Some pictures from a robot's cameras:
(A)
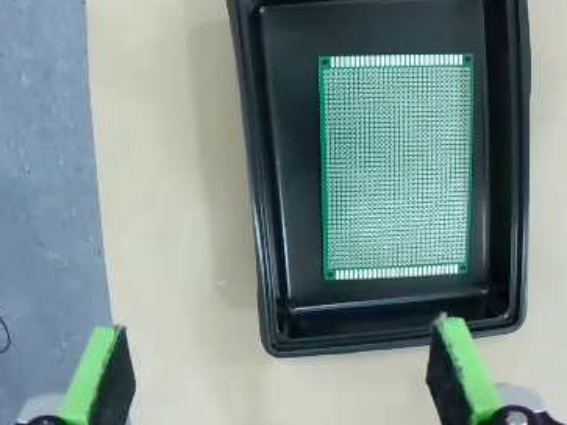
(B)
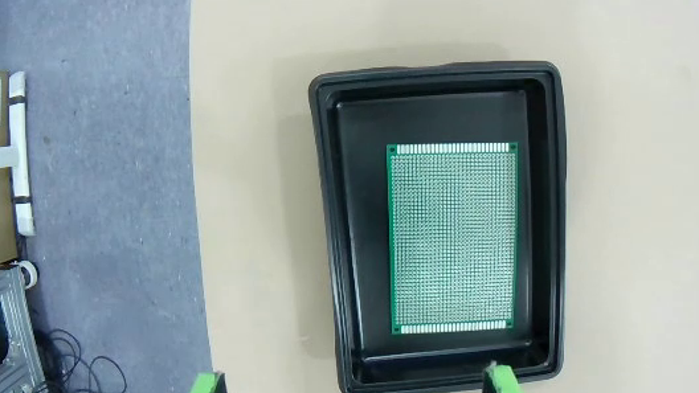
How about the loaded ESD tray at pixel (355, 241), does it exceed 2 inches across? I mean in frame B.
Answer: Yes.
